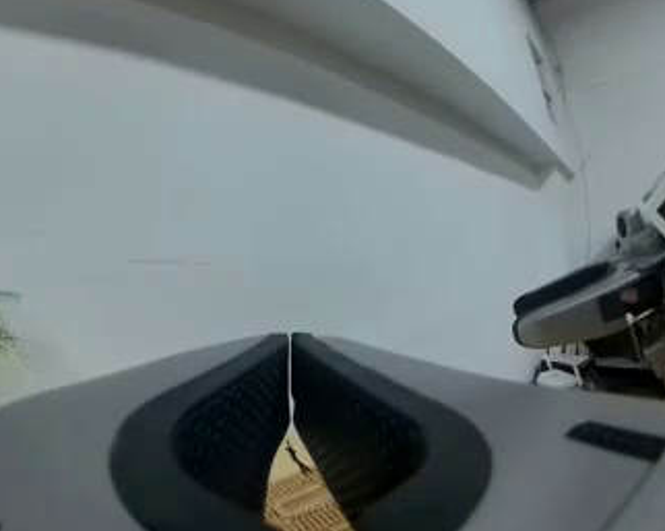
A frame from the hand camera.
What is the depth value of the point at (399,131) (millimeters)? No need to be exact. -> 706 millimetres
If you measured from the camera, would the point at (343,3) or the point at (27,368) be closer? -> The point at (27,368)
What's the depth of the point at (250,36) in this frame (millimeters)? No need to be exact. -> 417 millimetres
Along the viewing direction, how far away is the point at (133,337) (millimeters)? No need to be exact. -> 346 millimetres
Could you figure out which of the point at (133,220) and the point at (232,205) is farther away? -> The point at (232,205)
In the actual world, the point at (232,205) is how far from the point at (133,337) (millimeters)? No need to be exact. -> 223 millimetres
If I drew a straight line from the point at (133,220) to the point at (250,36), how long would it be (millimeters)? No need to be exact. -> 364 millimetres
